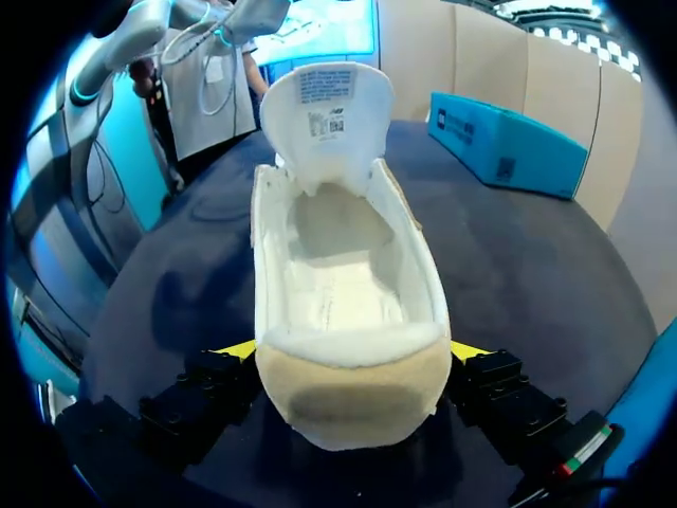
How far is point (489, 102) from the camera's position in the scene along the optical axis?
134.9 cm

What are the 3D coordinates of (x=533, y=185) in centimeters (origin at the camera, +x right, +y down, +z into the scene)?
(36.7, -15.2, 32.5)

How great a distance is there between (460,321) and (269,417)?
0.167 metres

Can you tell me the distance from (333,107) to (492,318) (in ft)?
0.669

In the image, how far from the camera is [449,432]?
0.106 meters

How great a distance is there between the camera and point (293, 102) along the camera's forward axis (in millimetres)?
100

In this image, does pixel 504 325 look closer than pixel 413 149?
Yes

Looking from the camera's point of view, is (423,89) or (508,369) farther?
(423,89)

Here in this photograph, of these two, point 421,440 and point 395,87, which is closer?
point 421,440

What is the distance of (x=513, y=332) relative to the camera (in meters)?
0.152

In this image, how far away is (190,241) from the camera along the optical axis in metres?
0.257

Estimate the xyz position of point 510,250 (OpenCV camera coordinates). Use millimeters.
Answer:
(189, -12, 221)

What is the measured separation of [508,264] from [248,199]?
377 mm

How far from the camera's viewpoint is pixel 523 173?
1.011 feet

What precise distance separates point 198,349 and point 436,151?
1.833 ft

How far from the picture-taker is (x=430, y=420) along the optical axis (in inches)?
4.53

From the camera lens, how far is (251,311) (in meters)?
0.181
